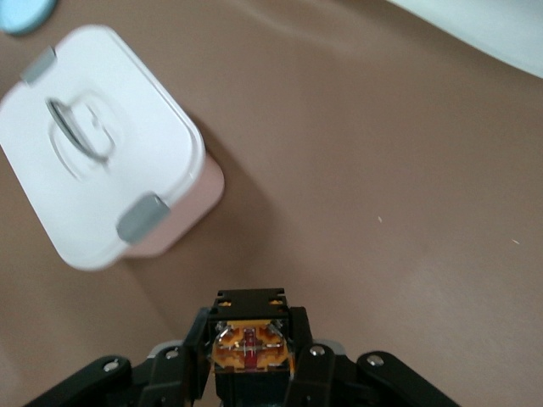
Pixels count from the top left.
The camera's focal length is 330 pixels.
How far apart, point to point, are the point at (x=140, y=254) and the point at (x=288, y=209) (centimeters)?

approx 23.0 centimeters

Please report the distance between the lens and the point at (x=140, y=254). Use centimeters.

About 48.2 centimeters.

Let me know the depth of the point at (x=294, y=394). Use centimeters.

The camera is 8.7 centimeters from the point at (x=294, y=394).

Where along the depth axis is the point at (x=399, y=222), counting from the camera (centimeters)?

45.7 centimeters or so.

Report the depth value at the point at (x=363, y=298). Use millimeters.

447 millimeters or so.

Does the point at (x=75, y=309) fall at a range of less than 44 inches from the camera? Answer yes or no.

Yes.

